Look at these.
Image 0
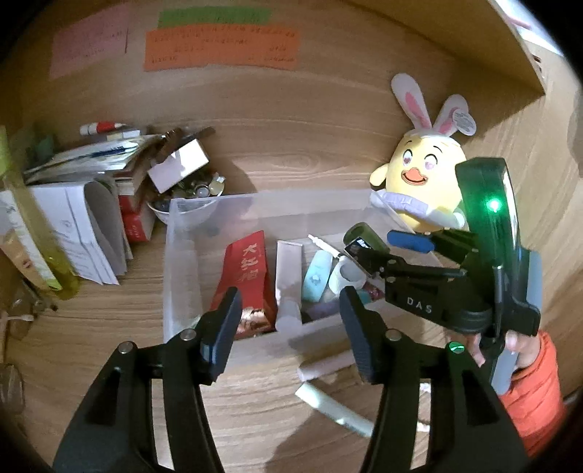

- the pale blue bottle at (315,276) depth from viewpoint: 24.0 centimeters
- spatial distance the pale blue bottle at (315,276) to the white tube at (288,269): 3.1 centimeters
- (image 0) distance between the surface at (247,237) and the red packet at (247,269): 5.2 centimeters
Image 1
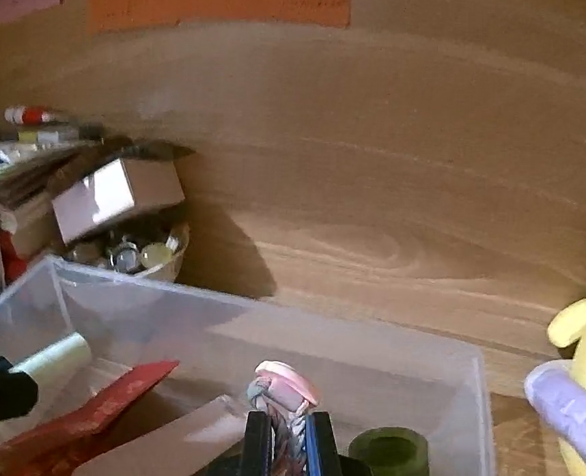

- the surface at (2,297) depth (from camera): 19.7 centimeters
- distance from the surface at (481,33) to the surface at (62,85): 33.0 centimeters
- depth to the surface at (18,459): 13.8 centimeters
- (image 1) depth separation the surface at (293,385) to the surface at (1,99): 22.4 centimeters
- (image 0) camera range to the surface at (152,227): 26.3 centimeters
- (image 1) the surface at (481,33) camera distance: 22.1 centimeters
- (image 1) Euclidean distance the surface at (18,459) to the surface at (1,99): 36.7 centimeters
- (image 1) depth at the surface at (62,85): 32.2 centimeters
